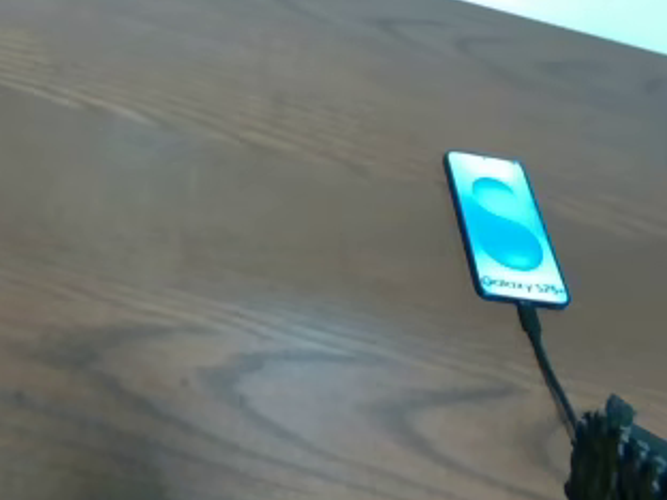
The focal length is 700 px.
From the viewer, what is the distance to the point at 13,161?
47.6 cm

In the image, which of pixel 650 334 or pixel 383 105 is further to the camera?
pixel 383 105

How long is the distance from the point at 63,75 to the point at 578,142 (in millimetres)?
497

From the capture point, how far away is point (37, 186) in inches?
18.48

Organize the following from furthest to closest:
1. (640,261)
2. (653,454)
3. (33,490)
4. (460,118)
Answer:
1. (460,118)
2. (640,261)
3. (33,490)
4. (653,454)

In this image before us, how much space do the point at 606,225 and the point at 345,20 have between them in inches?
13.00

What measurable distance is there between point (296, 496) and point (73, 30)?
44.0cm

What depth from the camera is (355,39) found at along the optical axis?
72.2 centimetres

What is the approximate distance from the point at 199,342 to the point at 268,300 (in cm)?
6.0

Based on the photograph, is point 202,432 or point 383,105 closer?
point 202,432

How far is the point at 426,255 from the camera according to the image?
55.1 centimetres

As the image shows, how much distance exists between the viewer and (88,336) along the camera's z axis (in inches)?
16.27

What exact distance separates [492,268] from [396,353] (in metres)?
0.12

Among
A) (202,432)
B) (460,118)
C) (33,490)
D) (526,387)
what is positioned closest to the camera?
(33,490)

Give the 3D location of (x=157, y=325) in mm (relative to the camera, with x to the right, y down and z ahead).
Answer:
(-113, 48, 434)

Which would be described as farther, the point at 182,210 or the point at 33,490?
the point at 182,210

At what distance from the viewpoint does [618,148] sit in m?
0.74

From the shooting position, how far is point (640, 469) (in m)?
0.09

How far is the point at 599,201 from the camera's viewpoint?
2.186ft

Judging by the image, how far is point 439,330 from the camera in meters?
0.51

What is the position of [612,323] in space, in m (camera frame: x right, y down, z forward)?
(0.211, 0.055, 0.568)

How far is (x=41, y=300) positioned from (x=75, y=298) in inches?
0.83

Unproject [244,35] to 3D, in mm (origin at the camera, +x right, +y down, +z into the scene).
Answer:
(-88, -211, 665)
